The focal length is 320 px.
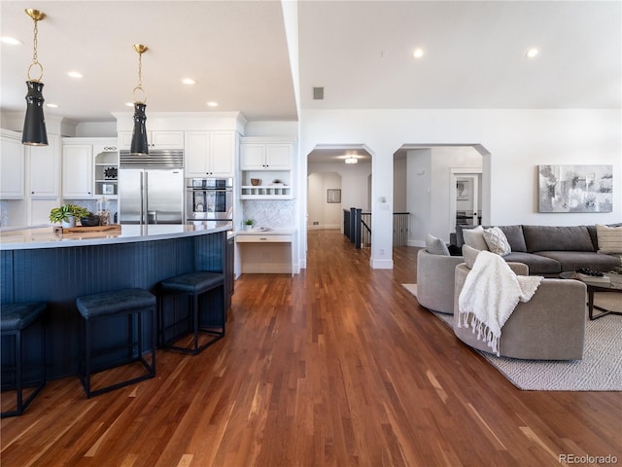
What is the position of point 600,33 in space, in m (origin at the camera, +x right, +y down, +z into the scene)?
(4.07, -2.81, 4.55)

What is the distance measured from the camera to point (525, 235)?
534 cm

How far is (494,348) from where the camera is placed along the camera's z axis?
2.58 metres

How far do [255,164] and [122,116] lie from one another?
2251 mm

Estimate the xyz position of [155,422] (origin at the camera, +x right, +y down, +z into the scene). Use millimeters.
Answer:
(-883, 1076, 1841)

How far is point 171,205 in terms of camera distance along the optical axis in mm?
5355

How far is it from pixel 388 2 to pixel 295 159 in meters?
2.79

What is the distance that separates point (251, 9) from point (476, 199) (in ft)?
28.7

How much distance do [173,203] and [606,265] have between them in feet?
21.5

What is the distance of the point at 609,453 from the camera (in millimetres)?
1619

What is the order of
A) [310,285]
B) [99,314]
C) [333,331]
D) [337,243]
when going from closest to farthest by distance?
[99,314], [333,331], [310,285], [337,243]

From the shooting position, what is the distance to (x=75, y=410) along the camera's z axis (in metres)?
1.96

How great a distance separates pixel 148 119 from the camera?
209 inches

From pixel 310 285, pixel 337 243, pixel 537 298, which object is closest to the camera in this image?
pixel 537 298

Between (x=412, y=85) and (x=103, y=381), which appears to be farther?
(x=412, y=85)

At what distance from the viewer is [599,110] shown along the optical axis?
20.7 ft

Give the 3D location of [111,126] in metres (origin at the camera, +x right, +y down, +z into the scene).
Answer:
(-3.73, -1.99, 6.05)

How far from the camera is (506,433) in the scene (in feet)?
5.78

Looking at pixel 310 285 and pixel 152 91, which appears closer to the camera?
pixel 152 91

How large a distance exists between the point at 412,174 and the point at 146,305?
29.5ft

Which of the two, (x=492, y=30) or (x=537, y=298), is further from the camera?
(x=492, y=30)

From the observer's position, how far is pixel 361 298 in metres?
4.45

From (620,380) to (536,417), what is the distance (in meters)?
0.95
